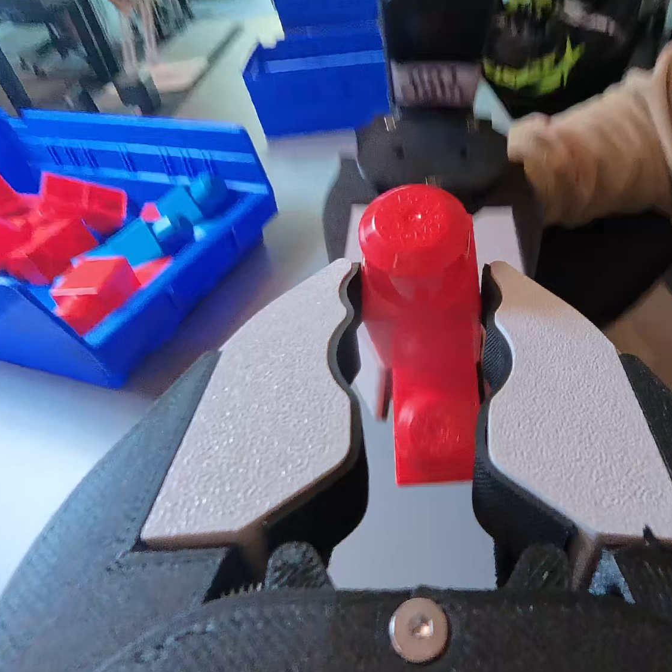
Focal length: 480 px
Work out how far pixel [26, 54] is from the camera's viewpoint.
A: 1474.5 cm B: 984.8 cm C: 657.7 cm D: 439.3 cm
D
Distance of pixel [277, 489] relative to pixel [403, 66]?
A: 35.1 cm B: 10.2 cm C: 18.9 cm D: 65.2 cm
C
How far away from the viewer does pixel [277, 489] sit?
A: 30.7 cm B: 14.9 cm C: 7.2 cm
C
